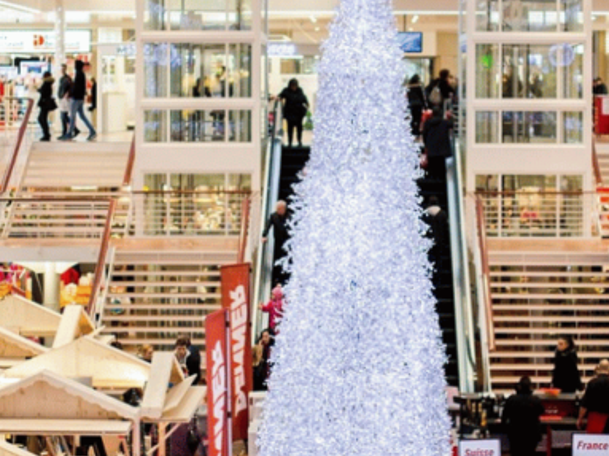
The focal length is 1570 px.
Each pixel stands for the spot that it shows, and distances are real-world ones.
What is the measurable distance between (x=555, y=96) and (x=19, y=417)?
1301cm

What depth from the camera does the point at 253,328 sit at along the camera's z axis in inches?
743

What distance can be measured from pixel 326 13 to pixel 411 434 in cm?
2564

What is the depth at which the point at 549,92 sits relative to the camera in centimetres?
2243

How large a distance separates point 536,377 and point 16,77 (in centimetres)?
2299

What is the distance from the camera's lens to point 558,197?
855 inches

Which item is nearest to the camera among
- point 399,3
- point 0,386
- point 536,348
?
point 0,386

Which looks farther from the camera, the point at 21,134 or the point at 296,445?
the point at 21,134

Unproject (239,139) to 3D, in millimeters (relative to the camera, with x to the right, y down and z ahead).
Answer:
(-959, -1312, 23207)

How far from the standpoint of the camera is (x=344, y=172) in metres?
7.42

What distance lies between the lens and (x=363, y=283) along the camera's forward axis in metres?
7.19

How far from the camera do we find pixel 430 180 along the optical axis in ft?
74.8

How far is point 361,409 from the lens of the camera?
709cm

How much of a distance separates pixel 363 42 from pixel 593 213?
1369cm

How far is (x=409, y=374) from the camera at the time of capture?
7.18 metres

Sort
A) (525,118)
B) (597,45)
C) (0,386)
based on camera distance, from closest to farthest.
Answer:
(0,386) → (525,118) → (597,45)

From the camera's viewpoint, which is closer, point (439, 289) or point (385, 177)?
point (385, 177)

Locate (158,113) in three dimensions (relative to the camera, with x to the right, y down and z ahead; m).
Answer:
(-2.16, -1.70, 23.35)

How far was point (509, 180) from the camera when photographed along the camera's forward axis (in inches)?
909

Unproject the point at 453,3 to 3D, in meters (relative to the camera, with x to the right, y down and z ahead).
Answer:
(3.00, -4.49, 31.45)

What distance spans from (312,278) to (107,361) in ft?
18.6

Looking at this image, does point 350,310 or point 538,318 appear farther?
point 538,318

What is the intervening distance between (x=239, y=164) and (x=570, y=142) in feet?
15.8
